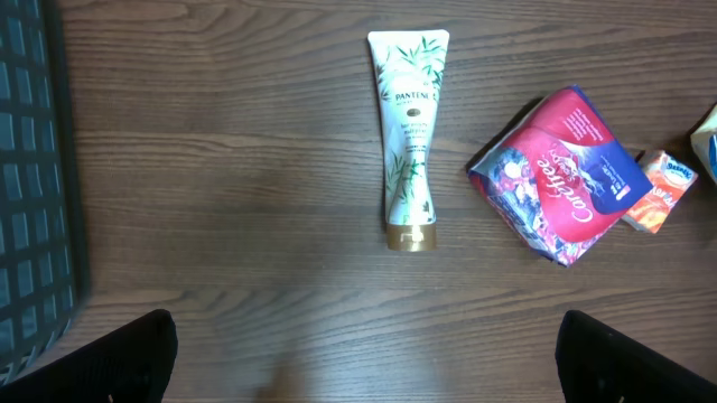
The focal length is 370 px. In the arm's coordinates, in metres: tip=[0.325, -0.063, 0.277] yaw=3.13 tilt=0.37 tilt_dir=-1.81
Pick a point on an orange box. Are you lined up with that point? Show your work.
Orange box: at (670, 177)
Spot straight below the gripper: (334, 209)
Error right in the image ≈ 0.338 m
Error up in the image ≈ 0.036 m
Image right, in the arm's axes = (cos(yaw), sin(yaw)) = (cos(3.13), sin(3.13)) = (-1.000, 0.012)
Image up, in the arm's axes = (-sin(yaw), cos(yaw)) = (-0.012, -1.000)
Move = error right × image right + error up × image up = 0.338 × (-1.000, 0.012) + 0.036 × (-0.012, -1.000) = (-0.338, -0.032) m
New position = tip + move = (0.325, -0.063) + (-0.338, -0.032) = (-0.013, -0.095) m
Length of the move = √((-0.338)² + (-0.032)²) = 0.340 m
Lined up (within 0.02 m)? 0.340 ≥ 0.02, so no
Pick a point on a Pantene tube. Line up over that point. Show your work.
Pantene tube: at (407, 52)
Spot straight below the gripper: (334, 209)
Error right in the image ≈ 0.067 m
Error up in the image ≈ 0.153 m
Image right, in the arm's axes = (cos(yaw), sin(yaw)) = (cos(3.13), sin(3.13)) = (-1.000, 0.012)
Image up, in the arm's axes = (-sin(yaw), cos(yaw)) = (-0.012, -1.000)
Move = error right × image right + error up × image up = 0.067 × (-1.000, 0.012) + 0.153 × (-0.012, -1.000) = (-0.069, -0.152) m
New position = tip + move = (0.325, -0.063) + (-0.069, -0.152) = (0.256, -0.215) m
Length of the move = √((-0.069)² + (-0.152)²) = 0.167 m
Lined up before moving (within 0.02 m)? 0.167 ≥ 0.02, so no
